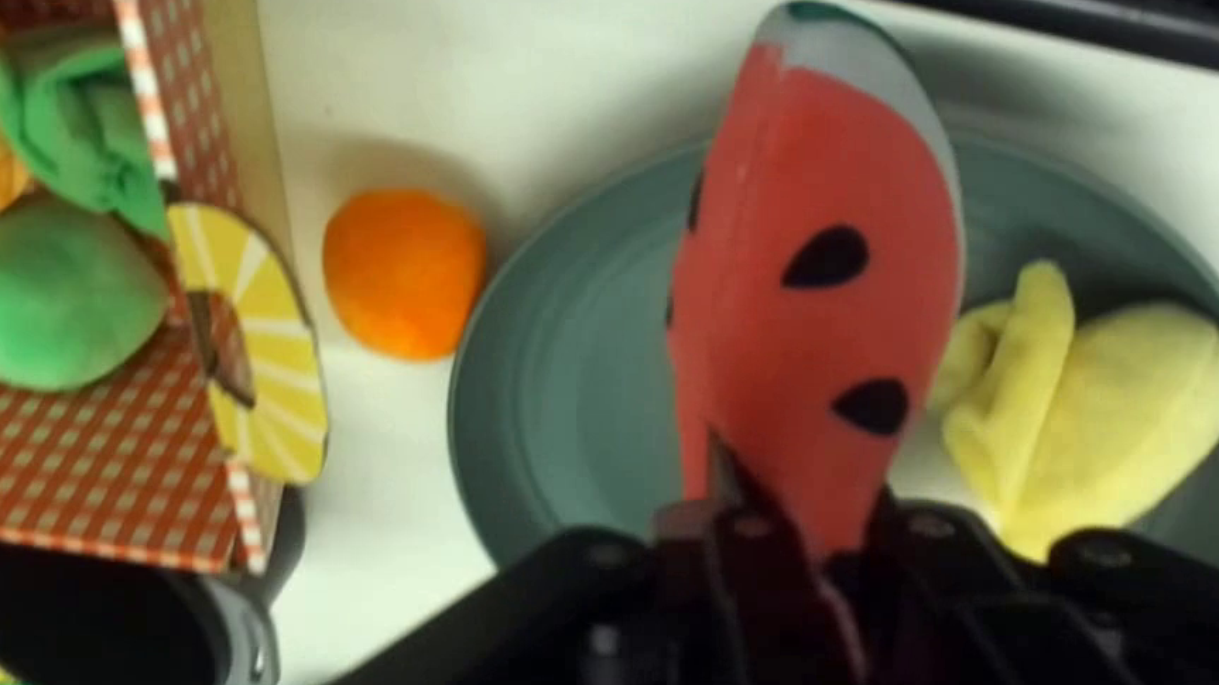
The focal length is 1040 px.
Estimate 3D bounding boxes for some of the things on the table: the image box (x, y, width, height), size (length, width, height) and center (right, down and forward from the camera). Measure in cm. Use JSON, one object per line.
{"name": "small orange toy", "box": [322, 189, 164, 173], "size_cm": [4.8, 4.2, 4.7], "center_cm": [-6.1, -2.8, 32.4]}

